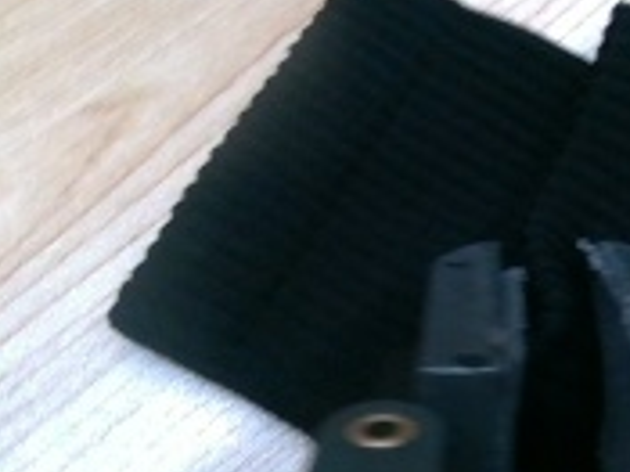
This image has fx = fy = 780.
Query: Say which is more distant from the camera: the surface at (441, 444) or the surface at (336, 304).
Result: surface at (336, 304)
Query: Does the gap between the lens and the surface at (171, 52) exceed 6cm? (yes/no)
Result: Yes
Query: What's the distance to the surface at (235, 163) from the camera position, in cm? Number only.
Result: 11.1
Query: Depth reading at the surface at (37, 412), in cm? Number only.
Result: 12.5
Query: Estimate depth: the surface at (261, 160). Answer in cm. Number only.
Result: 11.1
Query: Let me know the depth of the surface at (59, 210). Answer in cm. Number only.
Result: 13.8
